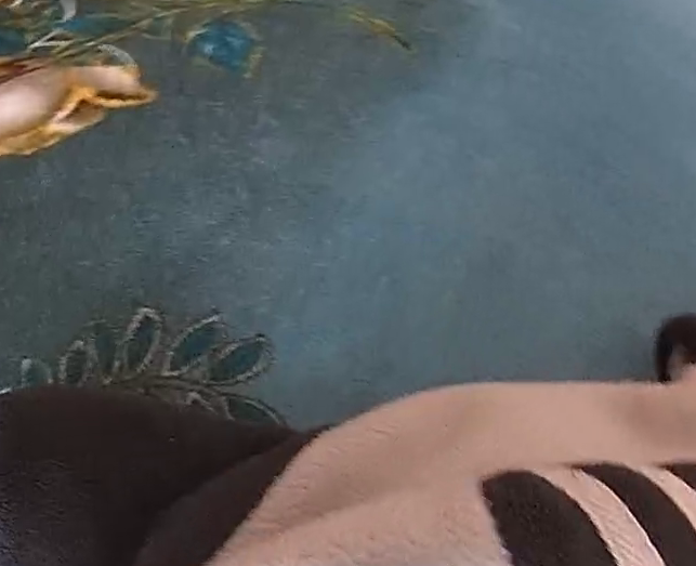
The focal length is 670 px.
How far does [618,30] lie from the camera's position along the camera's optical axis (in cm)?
40.7

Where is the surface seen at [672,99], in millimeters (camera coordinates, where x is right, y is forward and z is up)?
(204, 373, 127)

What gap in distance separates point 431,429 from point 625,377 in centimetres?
12.6

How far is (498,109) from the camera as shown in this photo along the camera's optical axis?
32.7 centimetres

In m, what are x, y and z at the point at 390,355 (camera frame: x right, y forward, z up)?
(0.015, 0.232, -0.025)

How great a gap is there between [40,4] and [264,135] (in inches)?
7.21

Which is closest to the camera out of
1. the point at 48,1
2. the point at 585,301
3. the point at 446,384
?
the point at 446,384

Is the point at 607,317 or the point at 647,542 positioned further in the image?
the point at 607,317

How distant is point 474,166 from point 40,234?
0.613 feet

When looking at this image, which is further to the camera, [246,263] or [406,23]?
[406,23]

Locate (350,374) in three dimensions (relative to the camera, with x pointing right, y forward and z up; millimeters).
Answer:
(1, 226, -31)

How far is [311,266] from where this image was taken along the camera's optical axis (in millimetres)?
250

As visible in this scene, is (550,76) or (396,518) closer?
(396,518)

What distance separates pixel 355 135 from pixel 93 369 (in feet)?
0.514

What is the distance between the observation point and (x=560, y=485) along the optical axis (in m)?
0.122

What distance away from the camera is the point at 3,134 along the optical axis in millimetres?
282

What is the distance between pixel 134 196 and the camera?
263 mm

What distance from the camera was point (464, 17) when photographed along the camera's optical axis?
0.376 m

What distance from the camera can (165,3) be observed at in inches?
13.92

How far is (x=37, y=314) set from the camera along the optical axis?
0.735 ft

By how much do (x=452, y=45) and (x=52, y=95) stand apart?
0.209 m

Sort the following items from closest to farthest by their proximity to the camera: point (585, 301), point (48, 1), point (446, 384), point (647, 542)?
point (647, 542)
point (446, 384)
point (585, 301)
point (48, 1)

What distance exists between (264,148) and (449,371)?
0.125 meters
